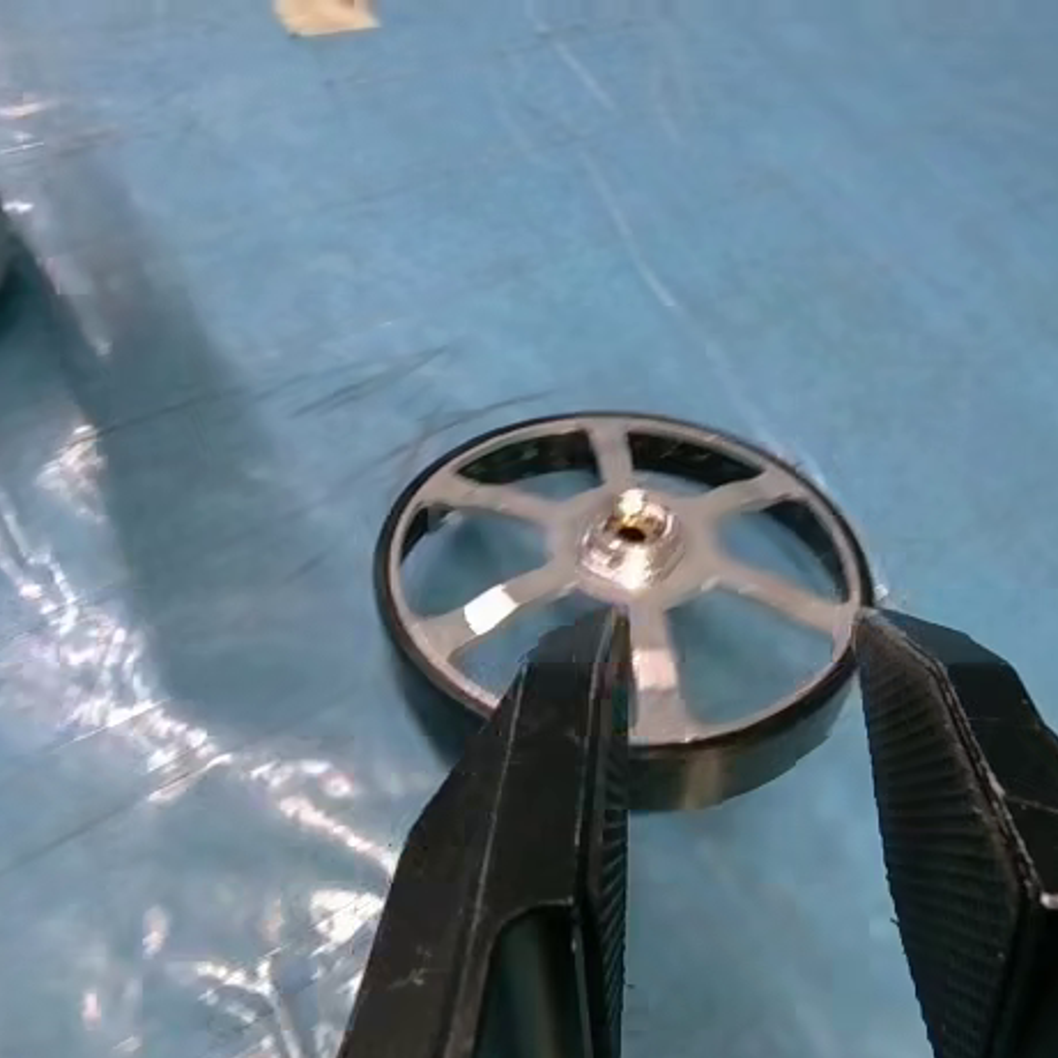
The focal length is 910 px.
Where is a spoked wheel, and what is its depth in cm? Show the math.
Location: (631, 539)
Endpoints: (421, 477), (835, 701)
Span in the image = sqrt((835 - 421)**2 + (701 - 477)**2) = 471 px
Real span ~ 8.0 cm
Distance = focal length * real span / span in the image = 910 * 8.0 / 471 = 15.5 cm
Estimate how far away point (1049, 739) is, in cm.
7.1
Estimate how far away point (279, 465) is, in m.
0.18
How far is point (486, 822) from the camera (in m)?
0.07
